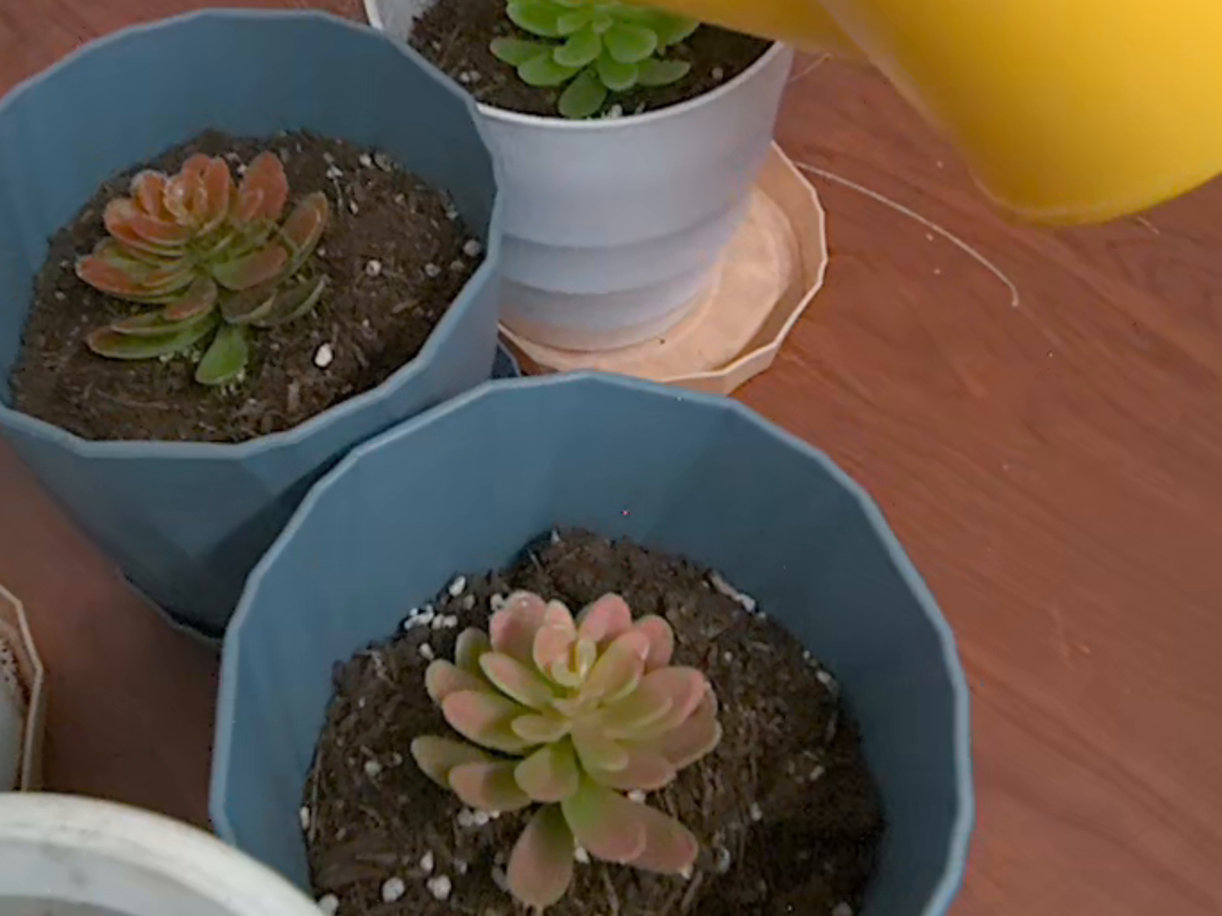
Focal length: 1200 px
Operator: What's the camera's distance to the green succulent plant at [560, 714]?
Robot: about 249 millimetres
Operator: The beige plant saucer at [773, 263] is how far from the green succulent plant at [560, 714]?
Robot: about 226 millimetres
